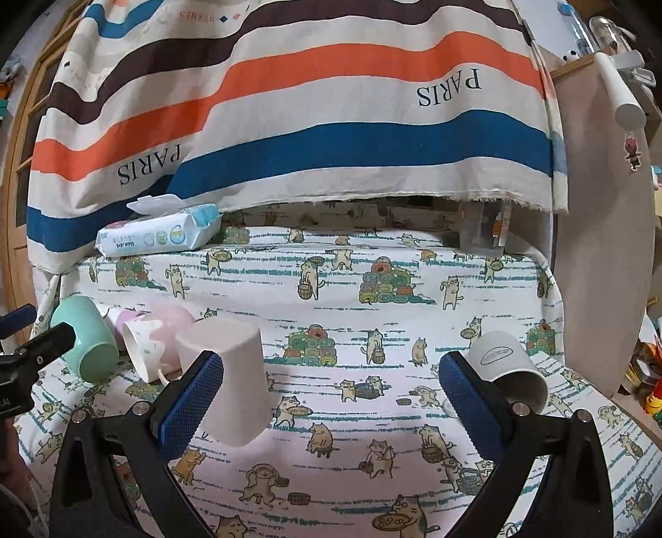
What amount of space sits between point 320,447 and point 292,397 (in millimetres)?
83

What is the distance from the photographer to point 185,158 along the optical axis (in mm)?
362

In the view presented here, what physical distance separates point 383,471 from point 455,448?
73mm

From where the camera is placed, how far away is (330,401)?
26.1cm

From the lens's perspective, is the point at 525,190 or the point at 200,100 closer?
the point at 525,190

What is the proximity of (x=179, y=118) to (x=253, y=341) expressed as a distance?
396 millimetres

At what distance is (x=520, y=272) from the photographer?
1.107 ft

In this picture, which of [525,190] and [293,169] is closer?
[525,190]

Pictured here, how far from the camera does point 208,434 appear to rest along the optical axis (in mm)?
192

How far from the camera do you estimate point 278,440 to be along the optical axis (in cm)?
19.9

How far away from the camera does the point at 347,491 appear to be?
0.143 meters

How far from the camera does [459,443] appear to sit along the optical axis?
0.597 feet

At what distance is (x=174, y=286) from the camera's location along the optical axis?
334mm

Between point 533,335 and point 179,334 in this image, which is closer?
point 179,334

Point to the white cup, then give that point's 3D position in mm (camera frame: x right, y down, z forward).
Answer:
(507, 369), at (157, 87, 180)

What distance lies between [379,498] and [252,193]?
0.421 meters

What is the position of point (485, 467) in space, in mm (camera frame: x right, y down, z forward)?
(134, 170, 146)

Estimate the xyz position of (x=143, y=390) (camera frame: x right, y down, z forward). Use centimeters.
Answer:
(-23.1, 14.7, 23.4)
